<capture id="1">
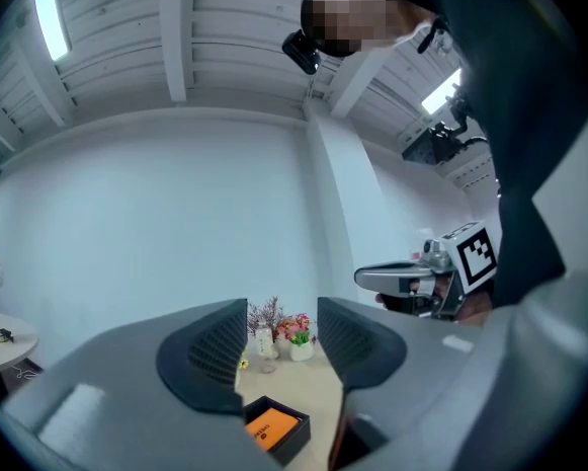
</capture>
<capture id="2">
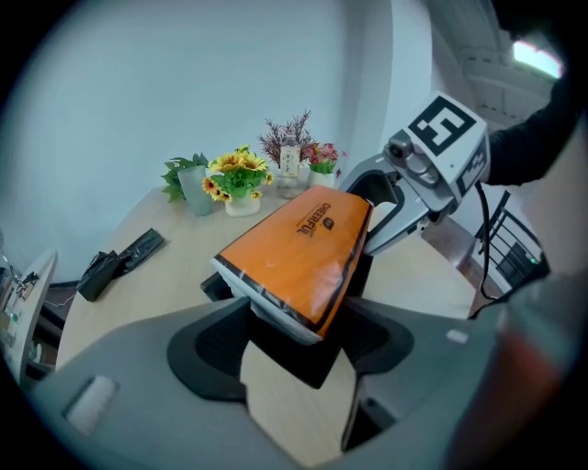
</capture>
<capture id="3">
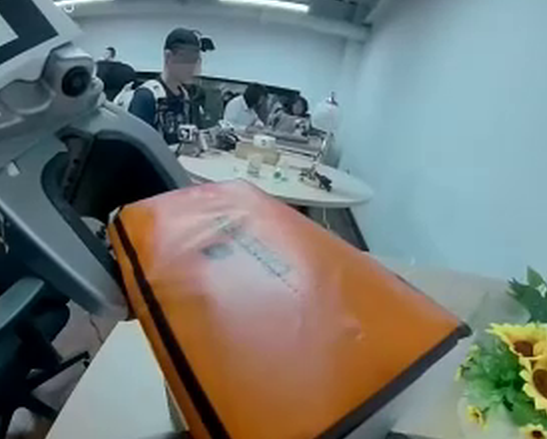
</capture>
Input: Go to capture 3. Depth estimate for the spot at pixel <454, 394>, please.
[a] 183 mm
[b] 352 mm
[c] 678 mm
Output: b
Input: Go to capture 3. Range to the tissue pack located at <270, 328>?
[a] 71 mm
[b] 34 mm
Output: a
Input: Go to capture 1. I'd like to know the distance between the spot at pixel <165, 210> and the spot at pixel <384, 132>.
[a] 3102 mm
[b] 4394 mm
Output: a
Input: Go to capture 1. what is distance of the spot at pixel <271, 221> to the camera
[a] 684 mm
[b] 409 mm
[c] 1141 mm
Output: c
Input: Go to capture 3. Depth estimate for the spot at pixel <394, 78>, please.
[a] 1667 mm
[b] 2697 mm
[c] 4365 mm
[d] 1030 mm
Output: b
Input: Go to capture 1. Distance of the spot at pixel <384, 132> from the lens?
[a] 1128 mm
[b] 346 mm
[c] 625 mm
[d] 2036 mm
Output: d
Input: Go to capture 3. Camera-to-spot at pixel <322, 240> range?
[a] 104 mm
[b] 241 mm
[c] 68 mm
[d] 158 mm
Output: a
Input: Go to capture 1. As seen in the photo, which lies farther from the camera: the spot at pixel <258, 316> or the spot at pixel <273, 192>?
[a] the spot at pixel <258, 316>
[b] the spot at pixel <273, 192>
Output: b
